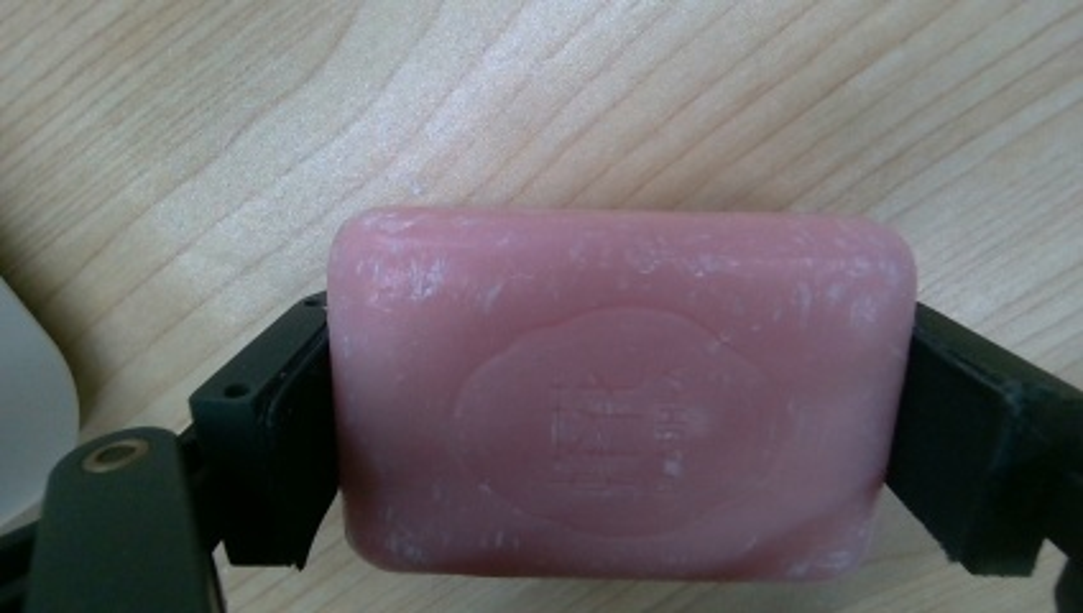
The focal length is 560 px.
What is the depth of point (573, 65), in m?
0.091
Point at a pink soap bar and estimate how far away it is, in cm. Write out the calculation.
Pixel: (619, 374)
Edges: (336, 391), (896, 398)
Size in pixels = sqrt((896 - 336)**2 + (398 - 391)**2) = 560 px
Physical size ~ 7.3 cm
Distance = focal length * physical size / size in pixels = 560 * 7.3 / 560 = 7.3 cm
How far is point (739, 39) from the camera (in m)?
0.089
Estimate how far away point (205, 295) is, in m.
0.101
